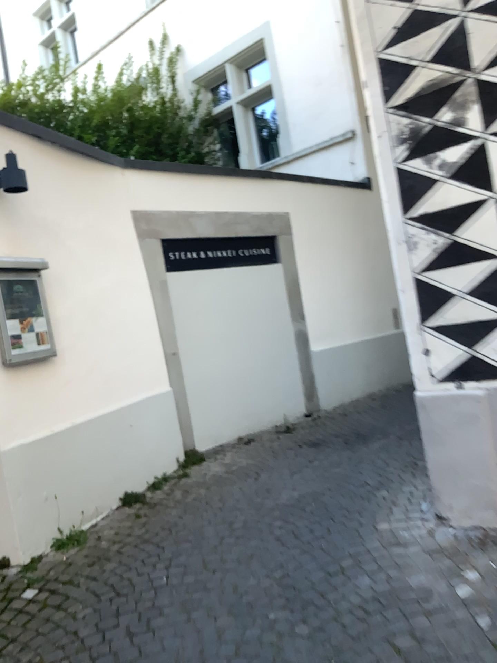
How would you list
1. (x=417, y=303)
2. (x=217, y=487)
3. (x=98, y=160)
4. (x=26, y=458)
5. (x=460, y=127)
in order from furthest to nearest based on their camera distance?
(x=98, y=160), (x=217, y=487), (x=26, y=458), (x=417, y=303), (x=460, y=127)

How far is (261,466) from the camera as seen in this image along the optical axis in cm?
411

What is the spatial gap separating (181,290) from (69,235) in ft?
4.22

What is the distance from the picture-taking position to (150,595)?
248 centimetres

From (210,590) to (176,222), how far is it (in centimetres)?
322

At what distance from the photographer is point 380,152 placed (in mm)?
2725

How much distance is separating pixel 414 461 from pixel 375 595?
155 cm

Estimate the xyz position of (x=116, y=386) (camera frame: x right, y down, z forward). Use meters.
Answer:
(-0.92, 0.43, 3.93)

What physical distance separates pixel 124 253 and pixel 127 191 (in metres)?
0.54

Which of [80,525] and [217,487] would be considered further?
[217,487]

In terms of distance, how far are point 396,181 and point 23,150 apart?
7.42 ft

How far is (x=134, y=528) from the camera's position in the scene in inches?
127

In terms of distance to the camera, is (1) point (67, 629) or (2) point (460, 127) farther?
(2) point (460, 127)

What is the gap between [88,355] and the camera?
3697mm

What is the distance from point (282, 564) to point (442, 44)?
2.46m

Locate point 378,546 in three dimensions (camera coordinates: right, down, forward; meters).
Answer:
(0.61, 1.04, 2.62)

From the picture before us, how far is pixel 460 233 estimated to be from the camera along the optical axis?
2535 millimetres

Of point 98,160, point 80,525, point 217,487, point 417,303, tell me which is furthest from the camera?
point 98,160

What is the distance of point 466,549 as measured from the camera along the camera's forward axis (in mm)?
2494

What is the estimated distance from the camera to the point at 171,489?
381 cm

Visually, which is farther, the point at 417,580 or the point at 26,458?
the point at 26,458

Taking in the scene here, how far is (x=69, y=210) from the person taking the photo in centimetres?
382

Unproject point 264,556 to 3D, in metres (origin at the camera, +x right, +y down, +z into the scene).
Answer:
(0.08, 1.11, 2.67)
